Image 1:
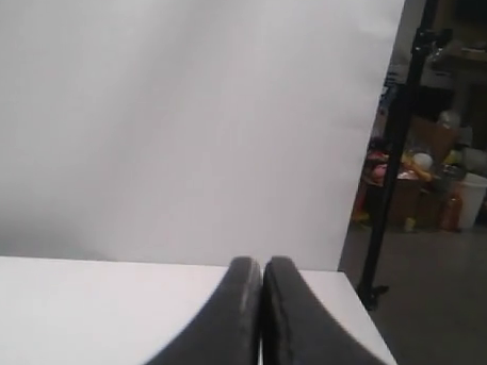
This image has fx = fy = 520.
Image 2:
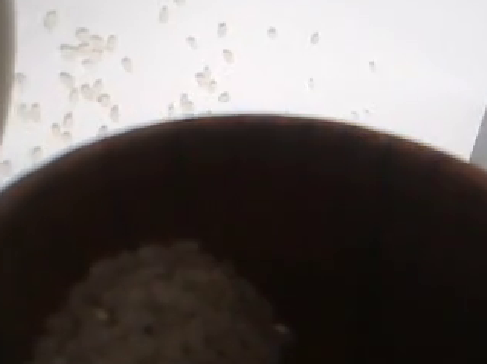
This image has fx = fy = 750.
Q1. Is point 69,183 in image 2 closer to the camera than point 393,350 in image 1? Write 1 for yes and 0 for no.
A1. 1

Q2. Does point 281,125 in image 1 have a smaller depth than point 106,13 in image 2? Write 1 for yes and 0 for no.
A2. 0

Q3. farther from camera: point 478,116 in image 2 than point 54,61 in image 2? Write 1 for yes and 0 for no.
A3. 1

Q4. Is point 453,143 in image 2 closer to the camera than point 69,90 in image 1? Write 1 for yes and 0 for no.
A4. 1

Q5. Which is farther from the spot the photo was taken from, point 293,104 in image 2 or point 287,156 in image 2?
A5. point 293,104 in image 2

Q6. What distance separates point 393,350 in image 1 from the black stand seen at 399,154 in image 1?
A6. 1.492 m

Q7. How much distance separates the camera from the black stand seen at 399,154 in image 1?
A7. 0.840 m

